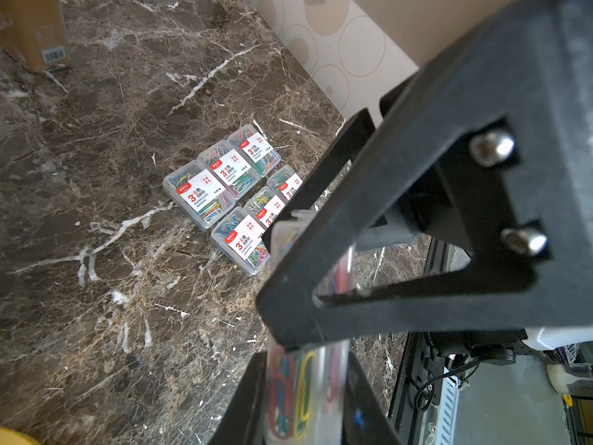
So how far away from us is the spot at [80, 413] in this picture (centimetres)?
about 19.8 centimetres
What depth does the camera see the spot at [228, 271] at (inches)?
about 11.8 inches
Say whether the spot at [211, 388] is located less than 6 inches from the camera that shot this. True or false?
false
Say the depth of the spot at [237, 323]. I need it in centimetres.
about 28.3 centimetres
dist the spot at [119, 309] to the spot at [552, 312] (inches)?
about 11.4 inches
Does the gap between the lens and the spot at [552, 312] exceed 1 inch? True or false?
true
